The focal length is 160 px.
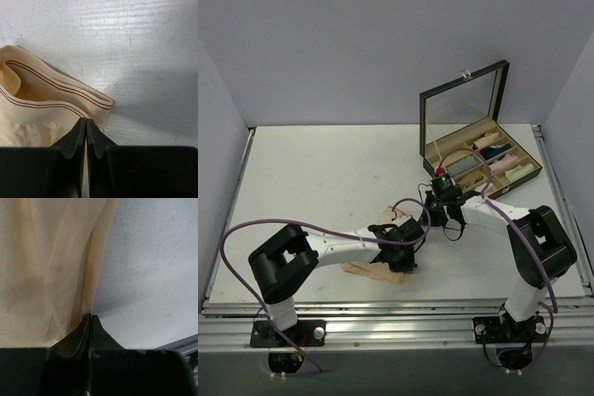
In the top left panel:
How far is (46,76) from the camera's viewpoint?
0.548ft

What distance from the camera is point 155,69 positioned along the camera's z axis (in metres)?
0.133

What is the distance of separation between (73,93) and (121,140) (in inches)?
2.76

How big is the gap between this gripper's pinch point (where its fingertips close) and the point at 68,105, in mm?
25

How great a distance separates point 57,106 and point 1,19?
0.383 ft

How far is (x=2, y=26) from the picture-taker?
0.573ft

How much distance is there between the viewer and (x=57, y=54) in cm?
16.1

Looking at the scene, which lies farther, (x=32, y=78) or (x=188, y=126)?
(x=32, y=78)

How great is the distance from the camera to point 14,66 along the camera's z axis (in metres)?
0.169

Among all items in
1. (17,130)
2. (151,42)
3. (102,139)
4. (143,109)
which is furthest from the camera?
(17,130)

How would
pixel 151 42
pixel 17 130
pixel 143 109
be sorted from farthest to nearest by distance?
1. pixel 17 130
2. pixel 143 109
3. pixel 151 42

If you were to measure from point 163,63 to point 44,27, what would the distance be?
4.54 inches

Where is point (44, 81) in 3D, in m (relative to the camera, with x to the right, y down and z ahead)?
(-0.059, -0.018, 0.170)

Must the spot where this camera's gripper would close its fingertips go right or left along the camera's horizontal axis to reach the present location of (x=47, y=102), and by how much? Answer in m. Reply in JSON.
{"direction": "left", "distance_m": 0.036}

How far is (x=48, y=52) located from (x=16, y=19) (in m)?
0.050

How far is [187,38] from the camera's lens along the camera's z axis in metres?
0.117

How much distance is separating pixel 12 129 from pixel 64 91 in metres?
0.071

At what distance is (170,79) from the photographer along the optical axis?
13.2 cm

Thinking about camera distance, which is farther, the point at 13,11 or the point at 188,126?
the point at 13,11

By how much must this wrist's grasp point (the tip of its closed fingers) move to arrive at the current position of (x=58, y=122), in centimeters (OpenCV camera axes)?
(-3.0, 0.8, 2.7)

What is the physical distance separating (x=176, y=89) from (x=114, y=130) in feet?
0.233

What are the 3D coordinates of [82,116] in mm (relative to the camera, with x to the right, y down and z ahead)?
(-17, 18, 165)

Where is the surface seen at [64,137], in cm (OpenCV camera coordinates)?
(-2.1, 2.3, 9.6)

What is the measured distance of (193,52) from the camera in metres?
0.119

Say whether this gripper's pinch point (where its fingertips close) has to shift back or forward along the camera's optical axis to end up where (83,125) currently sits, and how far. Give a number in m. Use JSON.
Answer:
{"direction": "back", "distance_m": 0.025}

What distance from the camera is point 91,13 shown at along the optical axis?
13.4cm

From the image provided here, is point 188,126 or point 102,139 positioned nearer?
point 102,139
